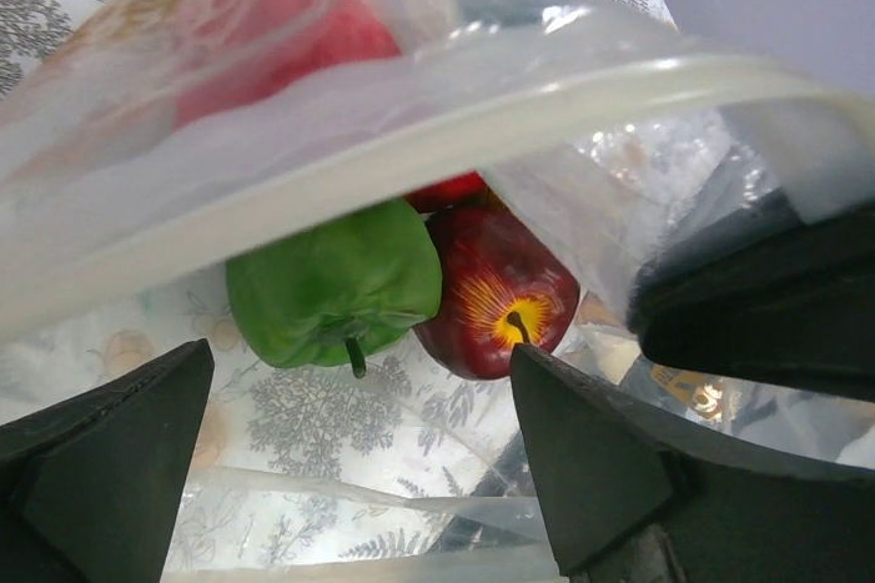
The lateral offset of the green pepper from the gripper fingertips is 0.009 meters to the left.
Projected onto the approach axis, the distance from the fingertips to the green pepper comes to 0.030 meters.
